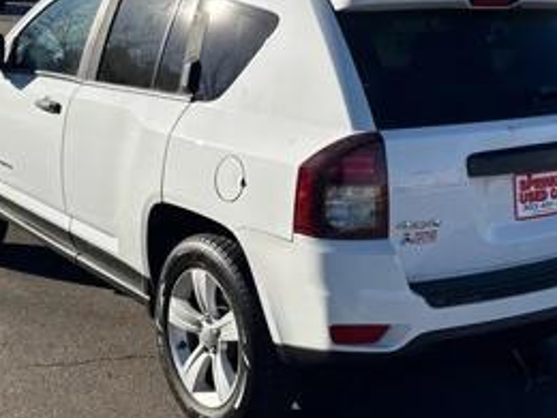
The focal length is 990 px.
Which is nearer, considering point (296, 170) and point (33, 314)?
point (296, 170)

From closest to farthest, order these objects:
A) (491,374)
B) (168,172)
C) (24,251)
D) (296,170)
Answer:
(296,170) → (168,172) → (491,374) → (24,251)

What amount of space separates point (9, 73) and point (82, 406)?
1989 millimetres

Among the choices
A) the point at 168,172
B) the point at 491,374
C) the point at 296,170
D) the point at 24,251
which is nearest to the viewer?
the point at 296,170

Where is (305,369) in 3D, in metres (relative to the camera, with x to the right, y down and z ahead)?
(0.09, 0.55, 3.47)

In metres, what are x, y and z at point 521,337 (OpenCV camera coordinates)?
(0.86, 0.45, 3.55)

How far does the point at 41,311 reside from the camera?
5.20 m

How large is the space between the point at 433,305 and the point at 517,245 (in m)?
0.44

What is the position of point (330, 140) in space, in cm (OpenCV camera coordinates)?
(17, -23, 324)

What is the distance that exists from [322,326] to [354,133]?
2.11 ft

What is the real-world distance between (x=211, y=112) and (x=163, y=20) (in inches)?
28.4

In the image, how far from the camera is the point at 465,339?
3.39m

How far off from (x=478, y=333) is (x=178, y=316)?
1.20m

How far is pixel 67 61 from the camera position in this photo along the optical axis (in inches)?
188

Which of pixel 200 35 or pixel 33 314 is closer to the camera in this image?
pixel 200 35

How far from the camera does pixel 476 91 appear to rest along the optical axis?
3569mm

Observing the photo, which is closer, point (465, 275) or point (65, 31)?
point (465, 275)

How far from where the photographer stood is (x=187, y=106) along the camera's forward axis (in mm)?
3833

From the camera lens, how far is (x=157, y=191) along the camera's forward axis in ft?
12.8

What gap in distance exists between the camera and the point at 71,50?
15.7 ft

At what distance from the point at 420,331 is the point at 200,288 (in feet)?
3.03

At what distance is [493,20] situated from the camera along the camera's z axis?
3.76m

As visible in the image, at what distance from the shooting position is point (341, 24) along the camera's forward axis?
3482 millimetres
